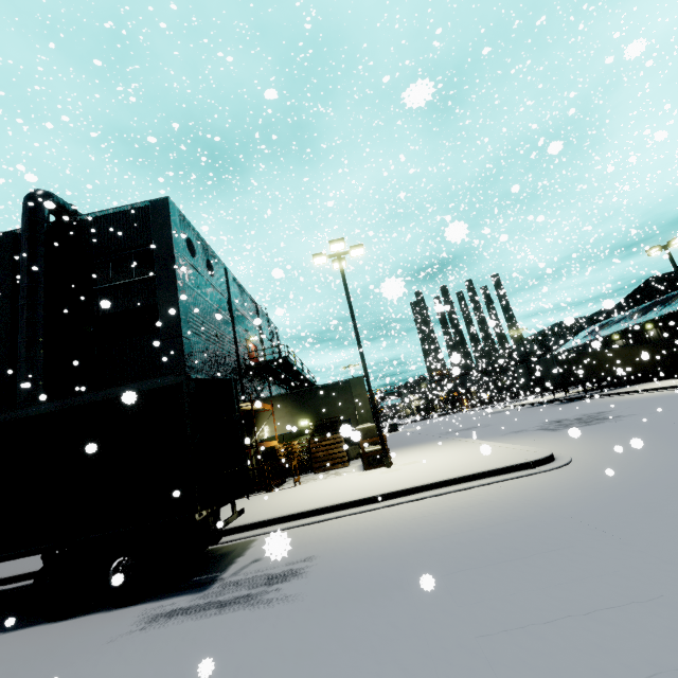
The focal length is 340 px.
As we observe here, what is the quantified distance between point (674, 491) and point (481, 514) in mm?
3166

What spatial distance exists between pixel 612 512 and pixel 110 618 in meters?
8.48

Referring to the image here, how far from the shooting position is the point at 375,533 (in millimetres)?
6980

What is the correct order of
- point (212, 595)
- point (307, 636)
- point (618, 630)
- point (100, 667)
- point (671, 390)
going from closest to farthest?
point (618, 630), point (307, 636), point (100, 667), point (212, 595), point (671, 390)

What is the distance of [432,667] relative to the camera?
304cm

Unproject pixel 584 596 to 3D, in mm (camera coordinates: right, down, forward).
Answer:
(2559, 2692, 3537)

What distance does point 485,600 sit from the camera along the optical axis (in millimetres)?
3850

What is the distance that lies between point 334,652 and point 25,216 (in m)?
20.5

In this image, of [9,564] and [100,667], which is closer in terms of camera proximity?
[100,667]

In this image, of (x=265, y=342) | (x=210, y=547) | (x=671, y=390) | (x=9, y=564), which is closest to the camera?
(x=210, y=547)

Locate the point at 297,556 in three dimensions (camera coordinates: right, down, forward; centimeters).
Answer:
(-82, 427, 664)

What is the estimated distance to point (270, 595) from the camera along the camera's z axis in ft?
17.0

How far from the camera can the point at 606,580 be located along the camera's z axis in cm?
375

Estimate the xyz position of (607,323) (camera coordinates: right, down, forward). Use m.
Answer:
(33.10, -1.89, 41.78)

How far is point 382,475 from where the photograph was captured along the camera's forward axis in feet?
40.4

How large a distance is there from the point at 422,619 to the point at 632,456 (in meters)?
8.08

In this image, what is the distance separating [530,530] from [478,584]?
187 centimetres

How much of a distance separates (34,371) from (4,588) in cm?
797

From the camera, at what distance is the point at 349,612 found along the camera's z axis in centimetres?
423

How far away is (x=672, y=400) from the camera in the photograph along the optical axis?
1712 centimetres

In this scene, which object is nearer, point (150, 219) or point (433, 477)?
point (433, 477)

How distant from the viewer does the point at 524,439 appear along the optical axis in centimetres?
1526

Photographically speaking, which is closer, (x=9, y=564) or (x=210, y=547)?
(x=210, y=547)
